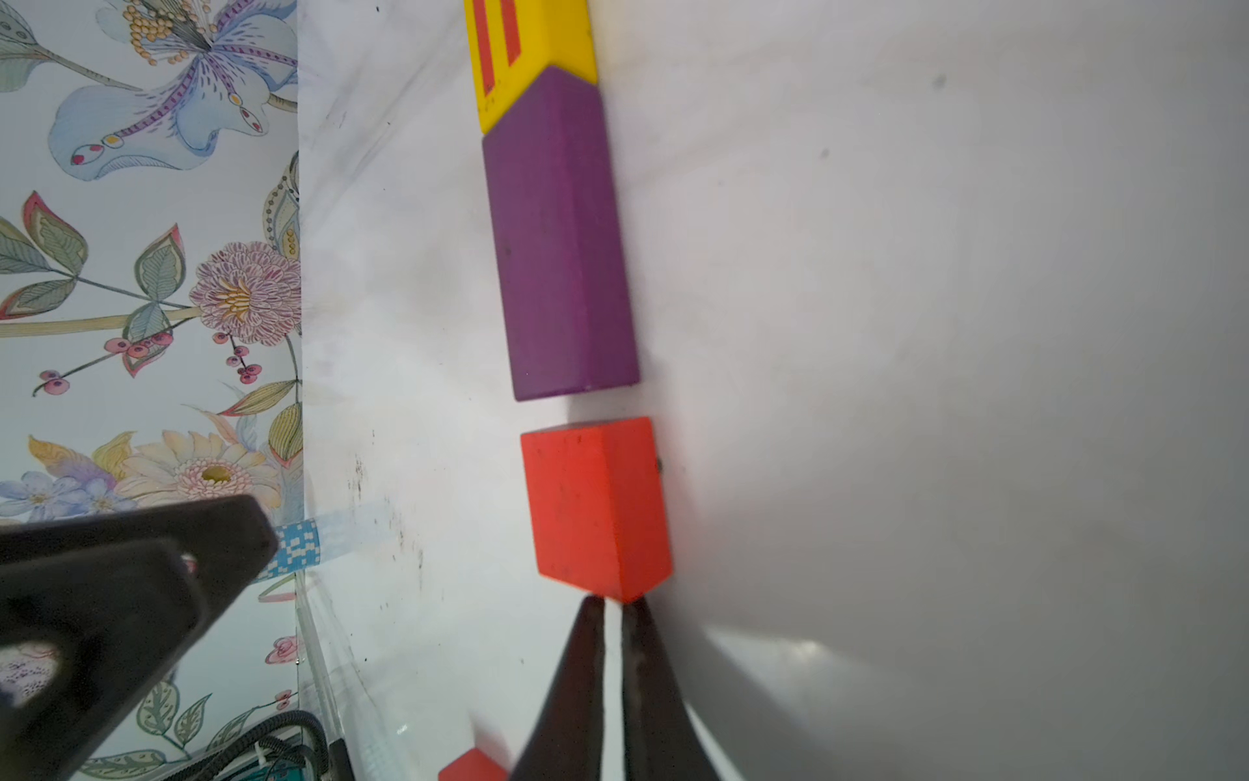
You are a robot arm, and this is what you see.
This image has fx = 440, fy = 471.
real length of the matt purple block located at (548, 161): 6 cm
